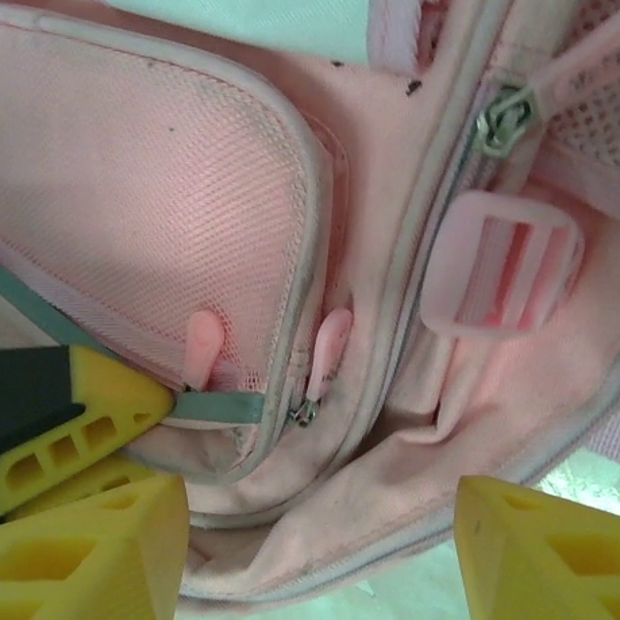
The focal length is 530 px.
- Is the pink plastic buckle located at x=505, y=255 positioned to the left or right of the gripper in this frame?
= right
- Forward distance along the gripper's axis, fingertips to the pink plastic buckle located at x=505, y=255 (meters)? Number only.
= 0.040
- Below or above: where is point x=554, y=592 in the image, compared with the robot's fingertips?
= below
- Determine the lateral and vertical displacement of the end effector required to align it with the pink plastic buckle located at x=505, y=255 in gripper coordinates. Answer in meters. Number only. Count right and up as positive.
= 0.041, 0.031
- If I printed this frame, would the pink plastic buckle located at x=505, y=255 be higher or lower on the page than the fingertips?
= higher
